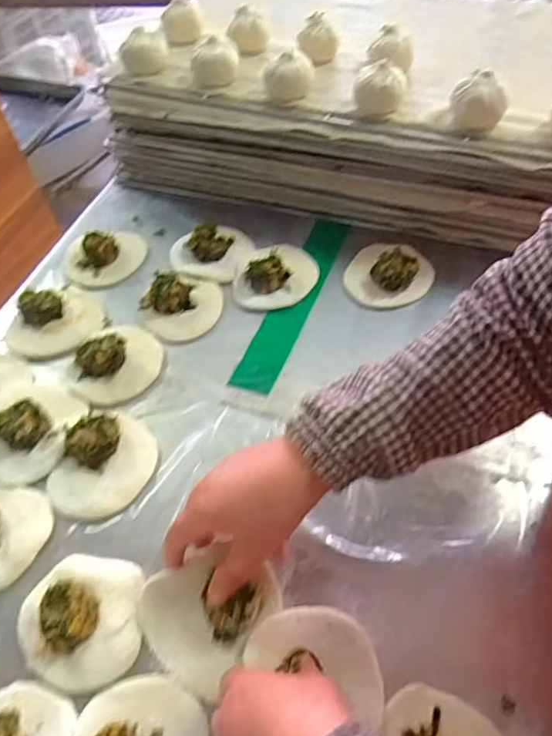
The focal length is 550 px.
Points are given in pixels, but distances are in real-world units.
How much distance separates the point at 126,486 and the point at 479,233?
467mm

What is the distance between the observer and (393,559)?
0.434 meters

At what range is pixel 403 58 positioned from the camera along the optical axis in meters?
0.630

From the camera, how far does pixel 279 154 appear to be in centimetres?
63.6

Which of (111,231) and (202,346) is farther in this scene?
(111,231)

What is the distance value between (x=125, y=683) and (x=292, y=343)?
1.068 feet

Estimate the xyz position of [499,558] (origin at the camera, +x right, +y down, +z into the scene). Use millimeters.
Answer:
(167, 142, 422)

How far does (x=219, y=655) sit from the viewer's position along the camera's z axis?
1.314ft

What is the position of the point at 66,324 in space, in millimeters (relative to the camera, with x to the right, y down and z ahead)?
(-223, -47, 590)

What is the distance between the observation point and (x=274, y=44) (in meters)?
0.697

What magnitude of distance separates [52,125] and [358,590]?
5.788 ft

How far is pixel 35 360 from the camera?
571 mm

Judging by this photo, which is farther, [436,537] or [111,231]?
[111,231]

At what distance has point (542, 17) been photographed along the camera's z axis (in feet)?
2.374

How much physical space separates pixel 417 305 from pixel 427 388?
0.821 ft

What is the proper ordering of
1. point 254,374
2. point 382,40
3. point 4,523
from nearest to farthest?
point 4,523
point 254,374
point 382,40

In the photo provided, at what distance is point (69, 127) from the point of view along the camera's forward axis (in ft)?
5.680

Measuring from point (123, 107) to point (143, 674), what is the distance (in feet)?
1.938

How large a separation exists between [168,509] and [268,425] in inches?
4.62

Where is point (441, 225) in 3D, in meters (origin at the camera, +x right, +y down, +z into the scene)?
(0.192, -0.167, 0.638)

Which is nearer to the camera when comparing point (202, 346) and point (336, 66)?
point (202, 346)

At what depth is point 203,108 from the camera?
62.1cm

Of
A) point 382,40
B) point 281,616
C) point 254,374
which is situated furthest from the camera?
point 382,40
